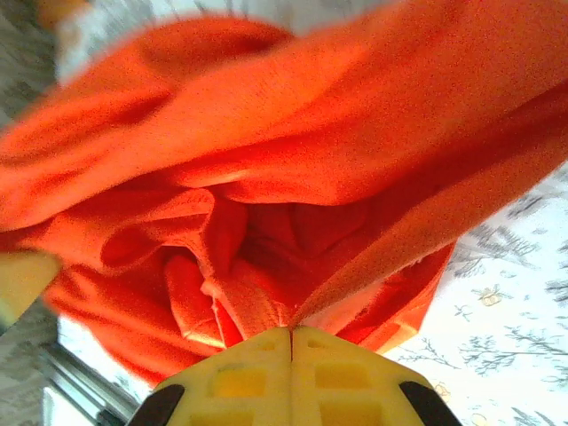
pixel <25, 331> or the t-shirt at <293, 177> nearer to camera
Answer: The t-shirt at <293, 177>
Is it pixel <114, 14> or pixel <282, 98> that's closer to the camera?
Answer: Pixel <282, 98>
How far from the t-shirt at <293, 177> is pixel <282, 98>?
Answer: 4.0 centimetres
Give the 3D distance separating pixel <25, 331> and pixel <114, 14>.
Answer: 51.5 centimetres
Is pixel <116, 230> nearer the camera than pixel <69, 262>, or is it the reverse?
Answer: Pixel <116, 230>
